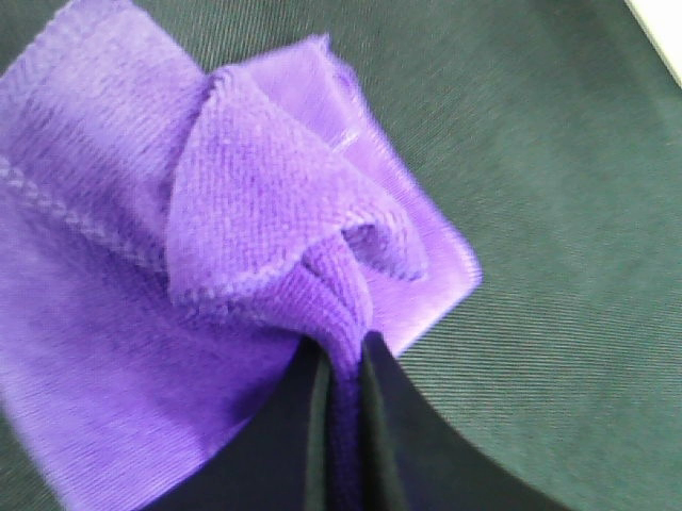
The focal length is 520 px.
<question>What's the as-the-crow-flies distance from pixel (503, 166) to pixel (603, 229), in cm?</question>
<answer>7.7</answer>
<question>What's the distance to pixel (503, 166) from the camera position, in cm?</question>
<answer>27.4</answer>
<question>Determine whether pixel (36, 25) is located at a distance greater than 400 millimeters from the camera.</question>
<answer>no</answer>
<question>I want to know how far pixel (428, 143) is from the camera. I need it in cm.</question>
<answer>25.7</answer>
